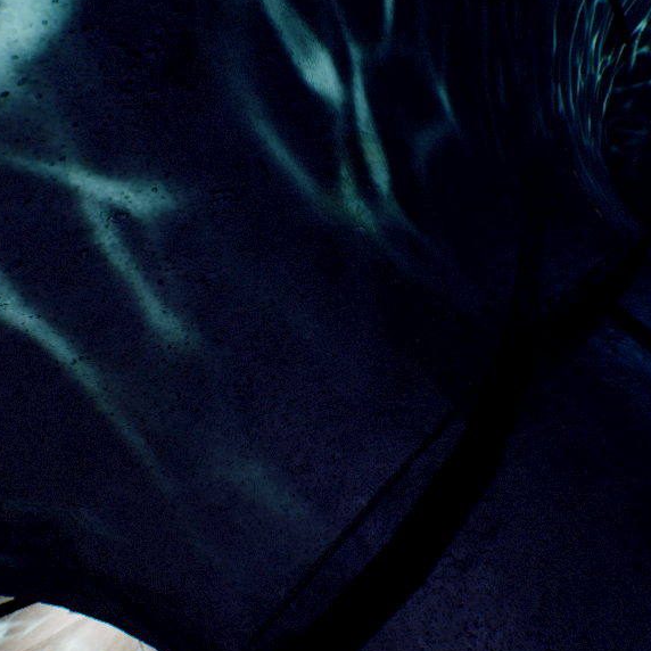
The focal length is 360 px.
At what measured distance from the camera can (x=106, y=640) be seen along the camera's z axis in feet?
13.6

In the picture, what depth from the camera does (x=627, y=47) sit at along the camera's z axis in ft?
16.5

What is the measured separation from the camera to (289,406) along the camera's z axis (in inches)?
42.2

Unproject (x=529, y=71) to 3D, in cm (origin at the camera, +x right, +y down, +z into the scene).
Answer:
(147, -183, 267)

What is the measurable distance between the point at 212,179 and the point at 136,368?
1.92 feet

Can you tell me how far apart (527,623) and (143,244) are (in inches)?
56.0

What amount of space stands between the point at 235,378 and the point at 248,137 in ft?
2.36

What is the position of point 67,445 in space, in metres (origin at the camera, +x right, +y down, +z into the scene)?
(-0.74, 0.35, 1.05)

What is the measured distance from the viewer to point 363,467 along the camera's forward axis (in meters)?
1.05

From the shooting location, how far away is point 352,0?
135 centimetres

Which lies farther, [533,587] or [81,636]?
[81,636]

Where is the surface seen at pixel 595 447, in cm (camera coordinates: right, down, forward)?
(83, 38, 109)

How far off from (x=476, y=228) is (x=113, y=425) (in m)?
1.51

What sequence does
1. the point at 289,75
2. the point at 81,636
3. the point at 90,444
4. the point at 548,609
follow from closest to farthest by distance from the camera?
the point at 548,609
the point at 90,444
the point at 289,75
the point at 81,636

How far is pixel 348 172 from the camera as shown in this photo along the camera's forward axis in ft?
4.12

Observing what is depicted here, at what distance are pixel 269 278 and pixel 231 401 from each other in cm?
38

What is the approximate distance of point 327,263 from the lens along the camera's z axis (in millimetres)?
1158

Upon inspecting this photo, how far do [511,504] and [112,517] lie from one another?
46.3 inches

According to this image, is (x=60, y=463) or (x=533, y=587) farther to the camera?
(x=60, y=463)

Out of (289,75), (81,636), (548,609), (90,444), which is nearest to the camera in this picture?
(548,609)

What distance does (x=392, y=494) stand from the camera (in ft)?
3.36

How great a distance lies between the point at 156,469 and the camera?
1.06 m

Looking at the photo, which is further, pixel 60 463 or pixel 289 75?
pixel 289 75
